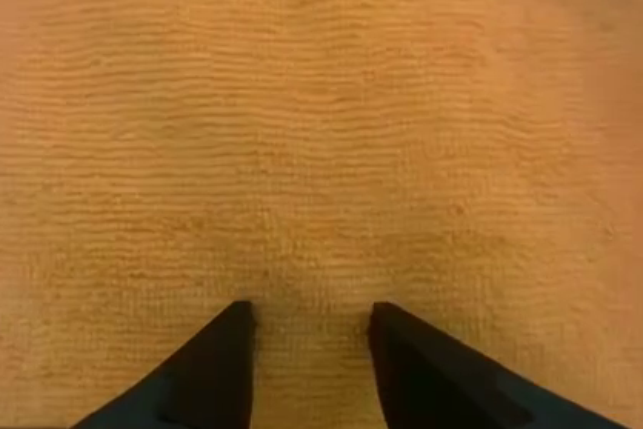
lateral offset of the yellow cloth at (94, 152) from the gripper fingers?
About 0.047 m left, I think.

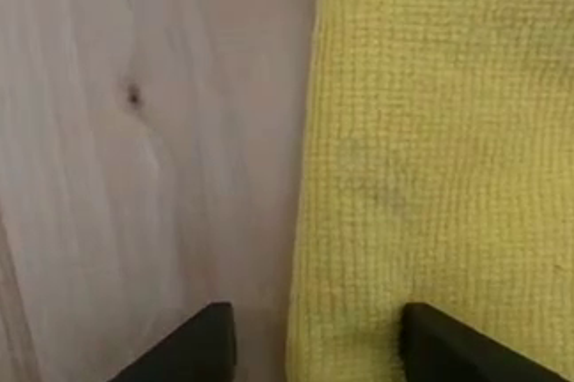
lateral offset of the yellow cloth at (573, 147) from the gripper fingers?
About 0.045 m right, I think.

